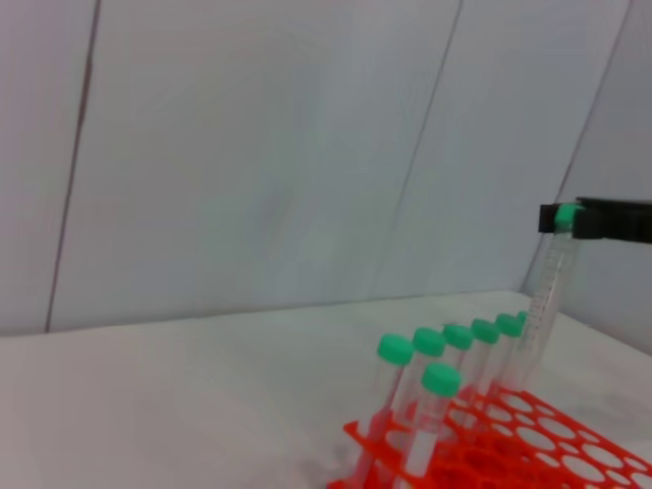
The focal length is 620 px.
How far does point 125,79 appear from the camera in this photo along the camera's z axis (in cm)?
48.8

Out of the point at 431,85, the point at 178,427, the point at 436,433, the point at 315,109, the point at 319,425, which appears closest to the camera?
the point at 436,433

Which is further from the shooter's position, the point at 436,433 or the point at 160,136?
the point at 160,136

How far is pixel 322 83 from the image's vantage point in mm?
610

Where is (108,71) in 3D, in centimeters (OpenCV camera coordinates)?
(-16.1, -13.4, 47.8)

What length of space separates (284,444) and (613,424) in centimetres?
38.5

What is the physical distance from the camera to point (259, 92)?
0.569 metres

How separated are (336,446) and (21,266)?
0.283m

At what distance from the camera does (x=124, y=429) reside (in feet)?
1.376

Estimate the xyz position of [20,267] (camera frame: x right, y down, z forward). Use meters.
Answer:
(-0.235, 0.016, 0.493)

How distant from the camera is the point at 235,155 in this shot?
0.578 m

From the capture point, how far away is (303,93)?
0.600 meters

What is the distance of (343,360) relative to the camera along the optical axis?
611 millimetres

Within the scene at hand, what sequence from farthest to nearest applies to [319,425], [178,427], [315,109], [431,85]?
1. [431,85]
2. [315,109]
3. [319,425]
4. [178,427]

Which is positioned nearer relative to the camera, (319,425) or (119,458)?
(119,458)

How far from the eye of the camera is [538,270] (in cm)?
103.6

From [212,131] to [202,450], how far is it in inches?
10.82

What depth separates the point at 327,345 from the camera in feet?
2.074

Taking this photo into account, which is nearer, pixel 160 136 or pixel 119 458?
pixel 119 458

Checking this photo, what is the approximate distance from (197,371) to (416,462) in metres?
0.221

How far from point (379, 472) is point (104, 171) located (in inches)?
12.36

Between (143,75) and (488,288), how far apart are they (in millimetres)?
668

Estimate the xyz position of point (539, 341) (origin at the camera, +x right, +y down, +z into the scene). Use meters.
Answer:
(0.175, 0.075, 0.497)
